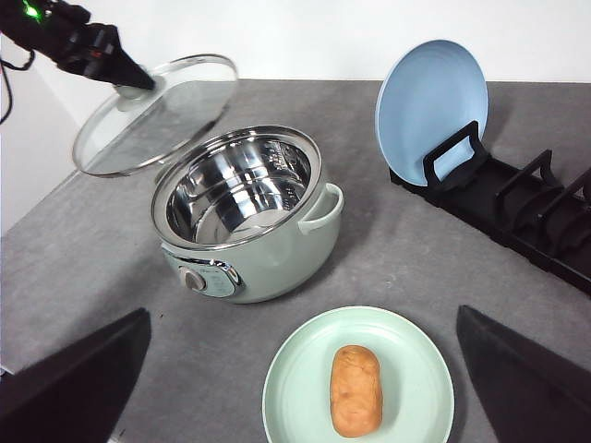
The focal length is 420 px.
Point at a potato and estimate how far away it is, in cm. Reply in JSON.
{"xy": [355, 388], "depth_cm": 41.4}
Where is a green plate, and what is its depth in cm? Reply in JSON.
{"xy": [417, 388], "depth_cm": 44.2}
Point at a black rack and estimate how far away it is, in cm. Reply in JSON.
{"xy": [538, 217], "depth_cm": 47.6}
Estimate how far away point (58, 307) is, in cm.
67.0
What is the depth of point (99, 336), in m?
0.112
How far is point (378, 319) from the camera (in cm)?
49.5
